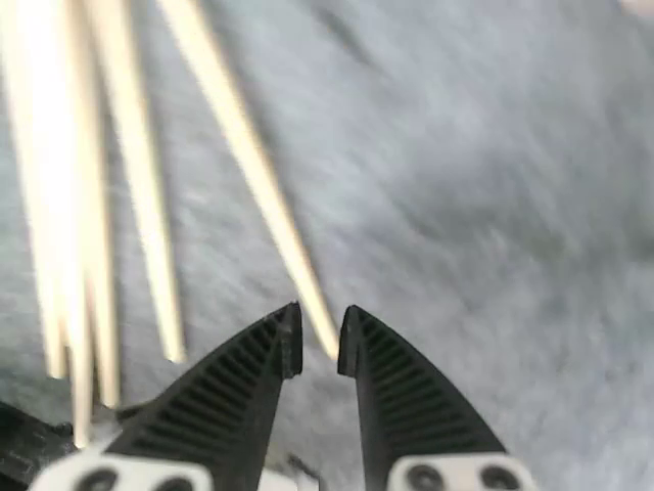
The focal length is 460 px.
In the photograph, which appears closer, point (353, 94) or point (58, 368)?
point (353, 94)

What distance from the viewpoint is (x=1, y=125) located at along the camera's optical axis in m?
0.134

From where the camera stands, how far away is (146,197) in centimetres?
14.2

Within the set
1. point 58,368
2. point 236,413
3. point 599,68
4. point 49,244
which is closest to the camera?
point 236,413

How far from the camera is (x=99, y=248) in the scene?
0.483 feet

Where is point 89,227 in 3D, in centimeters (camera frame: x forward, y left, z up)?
(14.6, 7.9, 0.6)

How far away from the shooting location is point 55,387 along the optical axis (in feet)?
0.581

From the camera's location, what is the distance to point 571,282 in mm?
156

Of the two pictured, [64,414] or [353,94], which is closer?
[353,94]

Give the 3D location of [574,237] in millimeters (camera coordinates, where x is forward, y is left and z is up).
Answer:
(150, -77, 3)

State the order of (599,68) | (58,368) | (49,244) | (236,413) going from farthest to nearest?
(58,368), (49,244), (599,68), (236,413)

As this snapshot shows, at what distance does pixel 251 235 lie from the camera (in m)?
0.148

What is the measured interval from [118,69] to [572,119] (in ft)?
0.422

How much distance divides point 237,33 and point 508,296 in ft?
0.387

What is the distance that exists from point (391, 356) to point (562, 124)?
0.085 m

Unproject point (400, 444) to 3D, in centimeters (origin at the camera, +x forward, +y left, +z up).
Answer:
(8.2, -1.1, -3.5)

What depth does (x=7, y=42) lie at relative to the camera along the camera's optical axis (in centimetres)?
12.4

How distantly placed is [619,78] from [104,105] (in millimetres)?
145

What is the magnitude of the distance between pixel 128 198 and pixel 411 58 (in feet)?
0.310

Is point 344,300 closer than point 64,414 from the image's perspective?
Yes

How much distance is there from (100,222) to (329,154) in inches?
2.96

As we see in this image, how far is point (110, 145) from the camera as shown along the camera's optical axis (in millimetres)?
137

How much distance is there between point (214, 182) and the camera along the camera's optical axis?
141mm
